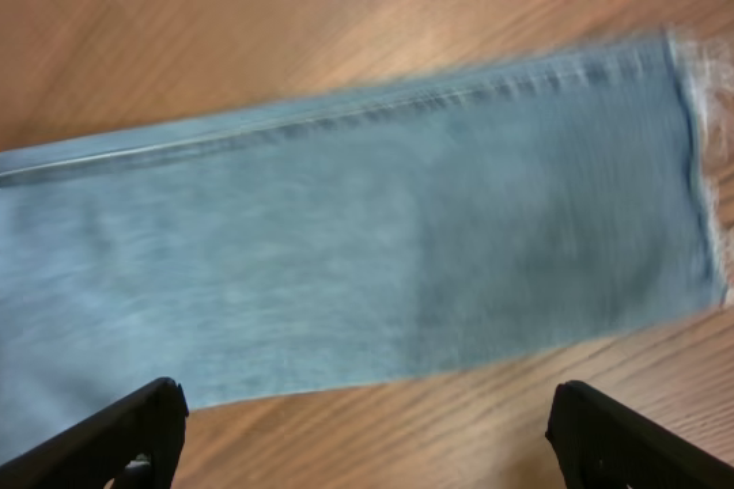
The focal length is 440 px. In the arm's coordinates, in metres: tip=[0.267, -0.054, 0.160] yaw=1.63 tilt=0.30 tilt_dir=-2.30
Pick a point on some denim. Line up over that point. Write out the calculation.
Denim: at (412, 228)
Spot straight below the gripper: (430, 240)
Gap right in the image ≈ -0.011 m
Gap up in the image ≈ 0.007 m
Image right, in the arm's axes = (cos(yaw), sin(yaw)) = (cos(1.63), sin(1.63)) = (-0.059, 0.998)
Image up, in the arm's axes = (-sin(yaw), cos(yaw)) = (-0.998, -0.059)
Move = gap right × image right + gap up × image up = -0.011 × (-0.059, 0.998) + 0.007 × (-0.998, -0.059) = (-0.006, -0.011) m
Goal = tip + move = (0.267, -0.054) + (-0.006, -0.011) = (0.261, -0.065) m
Length of the move = √((-0.006)² + (-0.011)²) = 0.013 m
Already lined up (within 0.02 m)? 0.013 < 0.02, so yes
